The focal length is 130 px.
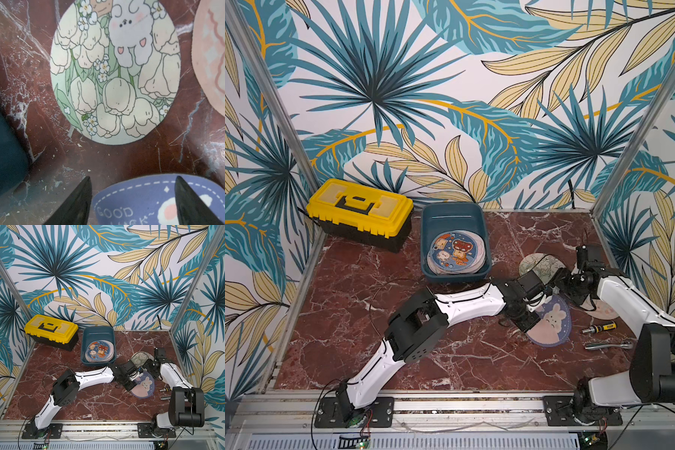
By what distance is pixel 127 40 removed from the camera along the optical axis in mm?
142

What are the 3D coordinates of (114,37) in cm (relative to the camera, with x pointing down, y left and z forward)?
(-8.3, -0.3, 14.9)

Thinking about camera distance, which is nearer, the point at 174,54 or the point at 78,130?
the point at 174,54

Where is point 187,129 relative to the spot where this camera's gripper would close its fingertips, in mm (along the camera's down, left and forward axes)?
(-32, -67, 34)

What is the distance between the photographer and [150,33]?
12.9 centimetres

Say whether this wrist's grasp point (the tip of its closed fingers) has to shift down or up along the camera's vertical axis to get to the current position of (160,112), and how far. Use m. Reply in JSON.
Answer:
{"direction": "up", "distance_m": 0.049}

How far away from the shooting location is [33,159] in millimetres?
274

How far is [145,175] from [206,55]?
0.485ft

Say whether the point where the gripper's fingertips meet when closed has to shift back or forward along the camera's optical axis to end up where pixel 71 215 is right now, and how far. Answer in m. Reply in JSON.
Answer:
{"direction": "back", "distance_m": 0.024}

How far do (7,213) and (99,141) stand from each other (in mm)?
364

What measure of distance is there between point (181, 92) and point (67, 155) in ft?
0.649

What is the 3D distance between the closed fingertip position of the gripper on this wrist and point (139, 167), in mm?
76

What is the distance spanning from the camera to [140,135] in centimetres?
15.5

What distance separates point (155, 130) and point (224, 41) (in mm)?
105

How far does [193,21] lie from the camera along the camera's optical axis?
0.110m

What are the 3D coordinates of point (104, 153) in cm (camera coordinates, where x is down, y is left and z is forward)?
(5.6, 1.1, 19.0)

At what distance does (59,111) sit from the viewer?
0.217 m

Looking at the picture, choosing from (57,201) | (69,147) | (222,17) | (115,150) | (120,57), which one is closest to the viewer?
(222,17)

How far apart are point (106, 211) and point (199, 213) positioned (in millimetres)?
97

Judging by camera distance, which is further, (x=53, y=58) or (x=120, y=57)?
(x=53, y=58)

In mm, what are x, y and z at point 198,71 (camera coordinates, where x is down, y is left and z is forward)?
(-38, -85, 113)

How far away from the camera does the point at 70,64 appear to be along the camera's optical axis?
0.186m

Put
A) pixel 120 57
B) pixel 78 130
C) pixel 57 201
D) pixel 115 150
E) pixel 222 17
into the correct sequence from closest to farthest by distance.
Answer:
1. pixel 222 17
2. pixel 120 57
3. pixel 115 150
4. pixel 78 130
5. pixel 57 201

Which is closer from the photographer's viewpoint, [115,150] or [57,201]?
[115,150]

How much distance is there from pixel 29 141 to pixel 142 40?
0.263 meters

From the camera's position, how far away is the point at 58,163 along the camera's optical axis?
9.53 inches

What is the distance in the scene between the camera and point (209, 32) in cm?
10.3
